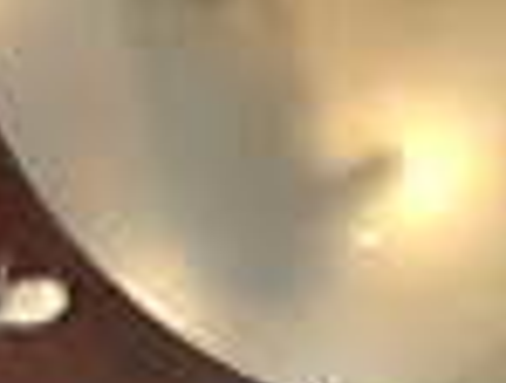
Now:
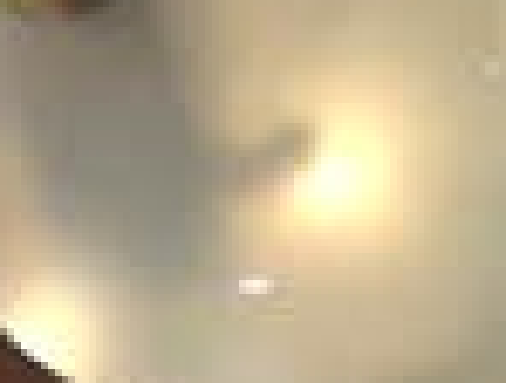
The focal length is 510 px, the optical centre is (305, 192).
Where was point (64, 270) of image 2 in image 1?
[175, 219]
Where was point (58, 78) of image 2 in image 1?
[171, 42]
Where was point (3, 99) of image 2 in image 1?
[118, 62]
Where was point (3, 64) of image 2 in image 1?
[118, 30]
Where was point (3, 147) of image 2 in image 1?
[118, 107]
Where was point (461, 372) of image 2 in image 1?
out of view
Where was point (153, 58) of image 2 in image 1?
[263, 21]
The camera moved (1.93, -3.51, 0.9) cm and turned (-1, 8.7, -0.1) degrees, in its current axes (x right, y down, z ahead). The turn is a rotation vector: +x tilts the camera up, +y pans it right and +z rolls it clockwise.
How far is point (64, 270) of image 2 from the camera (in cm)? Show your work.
In image 1: (175, 219)
Lens distortion: too large to triangulate
Depth by eye: about 32.2 cm
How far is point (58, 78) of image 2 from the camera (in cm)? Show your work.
In image 1: (171, 42)
Lens distortion: too large to triangulate
Depth by eye: about 30.8 cm
